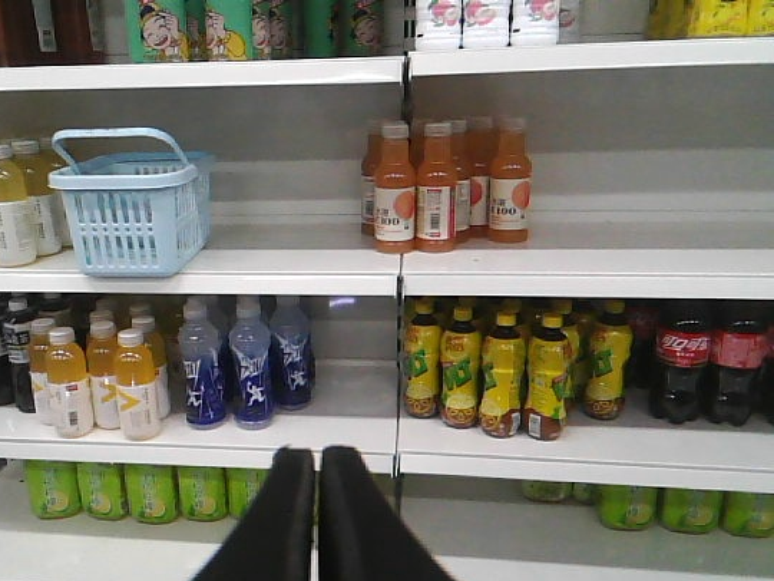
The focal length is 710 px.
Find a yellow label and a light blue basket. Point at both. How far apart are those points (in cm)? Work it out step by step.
Yellow label: pixel (609, 345), depth ~ 115.2 cm
Light blue basket: pixel (138, 207), depth ~ 100.3 cm
Difference in the image plane ~ 75.4 cm
Depth difference = 115.2 - 100.3 = 14.9 cm
Total distance = sqrt(difference in the image plane**2 + depth difference**2) = sqrt(75.4**2 + 14.9**2) = 76.9 cm
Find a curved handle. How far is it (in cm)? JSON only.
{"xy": [93, 135], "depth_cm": 98.5}
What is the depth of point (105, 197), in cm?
99.8
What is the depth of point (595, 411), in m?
1.196
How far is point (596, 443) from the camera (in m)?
1.129
